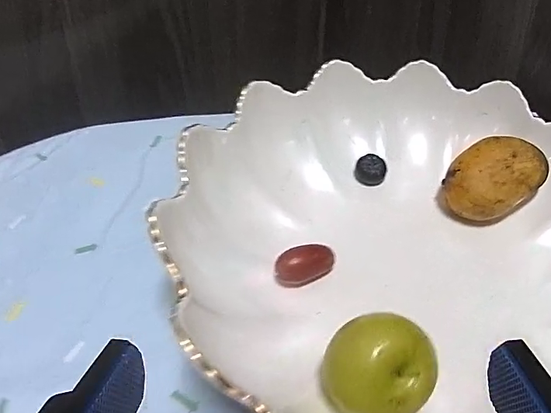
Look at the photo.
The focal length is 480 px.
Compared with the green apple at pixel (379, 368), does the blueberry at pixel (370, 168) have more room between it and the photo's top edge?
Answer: no
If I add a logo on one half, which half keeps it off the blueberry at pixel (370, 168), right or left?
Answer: left
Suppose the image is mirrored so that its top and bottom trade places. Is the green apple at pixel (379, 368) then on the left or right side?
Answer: right
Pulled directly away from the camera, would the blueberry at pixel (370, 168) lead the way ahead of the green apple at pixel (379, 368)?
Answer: yes
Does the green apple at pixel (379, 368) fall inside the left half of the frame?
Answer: no
